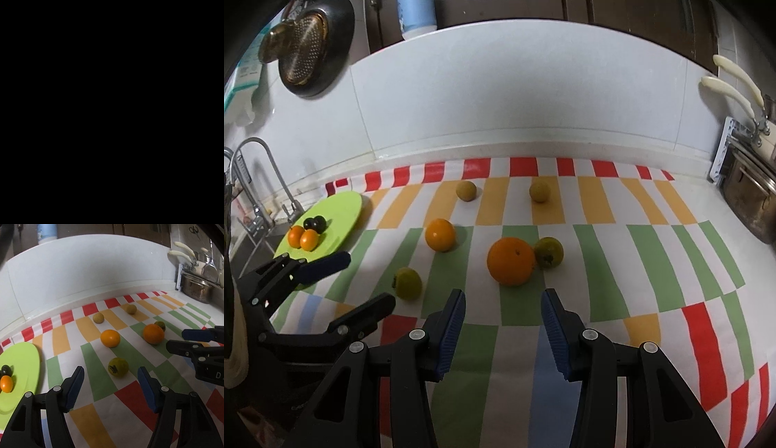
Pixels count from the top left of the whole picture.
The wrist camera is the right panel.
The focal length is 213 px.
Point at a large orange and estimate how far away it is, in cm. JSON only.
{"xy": [510, 260], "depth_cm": 16.3}
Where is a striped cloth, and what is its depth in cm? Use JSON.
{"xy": [655, 241], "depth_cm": 20.0}
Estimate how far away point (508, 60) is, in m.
0.226
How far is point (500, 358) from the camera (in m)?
0.136
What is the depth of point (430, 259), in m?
0.210
